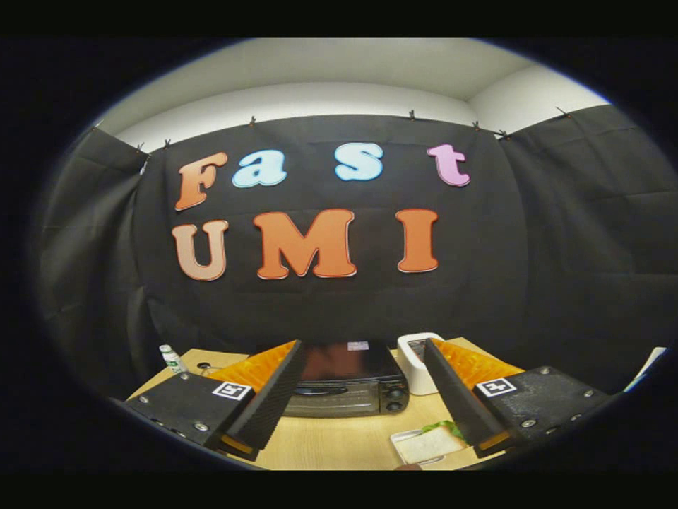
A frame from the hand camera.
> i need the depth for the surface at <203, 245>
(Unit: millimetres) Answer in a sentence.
The range from the camera to the surface at <203, 245> is 842 millimetres.
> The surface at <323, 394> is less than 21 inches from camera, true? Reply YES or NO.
YES.
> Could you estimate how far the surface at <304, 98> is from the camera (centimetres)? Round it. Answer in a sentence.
From where the picture was taken, the surface at <304, 98> is about 125 centimetres away.
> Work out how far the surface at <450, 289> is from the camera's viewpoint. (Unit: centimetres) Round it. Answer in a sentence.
From the viewpoint of this photo, the surface at <450, 289> is 82 centimetres away.
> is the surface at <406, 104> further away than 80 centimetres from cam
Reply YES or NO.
YES.
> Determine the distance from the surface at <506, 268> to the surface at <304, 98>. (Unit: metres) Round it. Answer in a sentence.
The surface at <506, 268> and the surface at <304, 98> sit about 1.71 metres from each other.
